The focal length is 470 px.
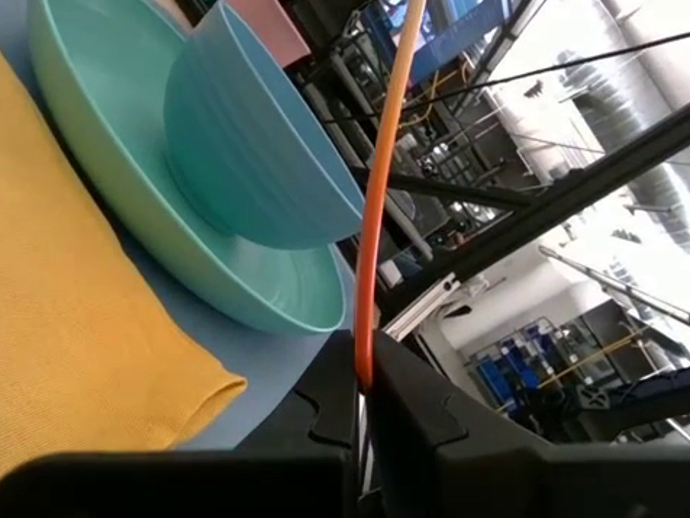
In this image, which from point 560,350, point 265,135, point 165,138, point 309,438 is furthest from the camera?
point 560,350

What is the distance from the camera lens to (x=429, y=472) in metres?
0.062

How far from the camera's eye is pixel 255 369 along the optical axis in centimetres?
22.2

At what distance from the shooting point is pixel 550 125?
152.47 inches

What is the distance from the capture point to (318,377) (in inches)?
3.12

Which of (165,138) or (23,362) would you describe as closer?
(23,362)

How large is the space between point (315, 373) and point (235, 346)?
144 millimetres

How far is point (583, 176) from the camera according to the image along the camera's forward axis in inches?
22.62

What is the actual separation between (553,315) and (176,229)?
5.080 meters

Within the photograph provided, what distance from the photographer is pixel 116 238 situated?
184 millimetres

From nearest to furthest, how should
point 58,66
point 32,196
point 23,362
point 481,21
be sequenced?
point 23,362, point 32,196, point 58,66, point 481,21

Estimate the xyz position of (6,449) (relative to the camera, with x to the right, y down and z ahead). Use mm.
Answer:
(-74, 42, 96)

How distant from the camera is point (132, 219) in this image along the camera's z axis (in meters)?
0.177

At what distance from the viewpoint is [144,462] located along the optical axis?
0.113 feet

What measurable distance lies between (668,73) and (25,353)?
4.131 meters

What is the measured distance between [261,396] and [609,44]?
4162 millimetres

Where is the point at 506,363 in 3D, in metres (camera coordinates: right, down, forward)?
(1.612, 1.051, 4.835)

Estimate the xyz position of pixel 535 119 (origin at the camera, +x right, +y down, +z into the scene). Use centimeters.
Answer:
(153.1, -112.6, 391.8)

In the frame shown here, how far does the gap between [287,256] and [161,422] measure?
0.192 m

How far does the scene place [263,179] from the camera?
22.1 centimetres

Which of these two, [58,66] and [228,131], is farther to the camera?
[228,131]

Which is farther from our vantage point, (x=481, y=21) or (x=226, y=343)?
(x=481, y=21)

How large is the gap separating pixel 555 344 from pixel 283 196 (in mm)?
5008
